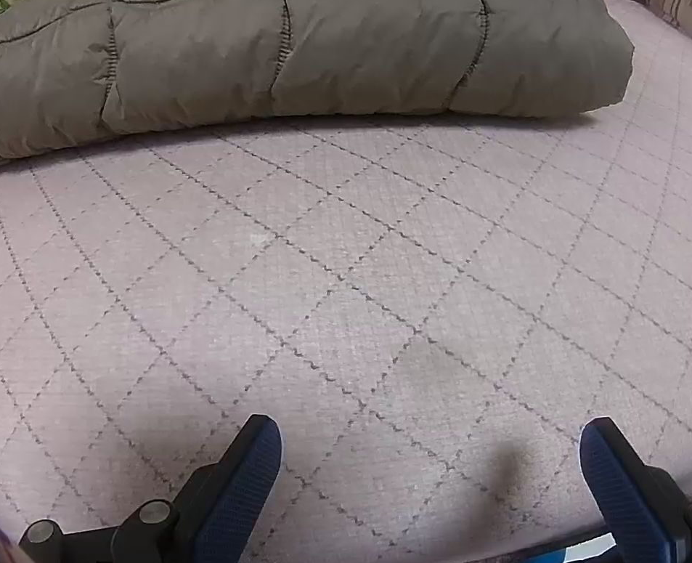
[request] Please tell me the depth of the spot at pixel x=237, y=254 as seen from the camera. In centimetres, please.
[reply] 18.3 cm
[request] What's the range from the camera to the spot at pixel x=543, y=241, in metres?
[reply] 0.185 m
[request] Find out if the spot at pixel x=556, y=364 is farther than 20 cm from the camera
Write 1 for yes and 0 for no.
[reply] 0
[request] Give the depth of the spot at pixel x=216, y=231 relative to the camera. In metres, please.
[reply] 0.192 m
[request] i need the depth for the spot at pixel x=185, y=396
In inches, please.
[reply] 5.9 in
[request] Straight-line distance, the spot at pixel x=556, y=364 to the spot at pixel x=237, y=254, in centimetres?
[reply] 13.4 cm
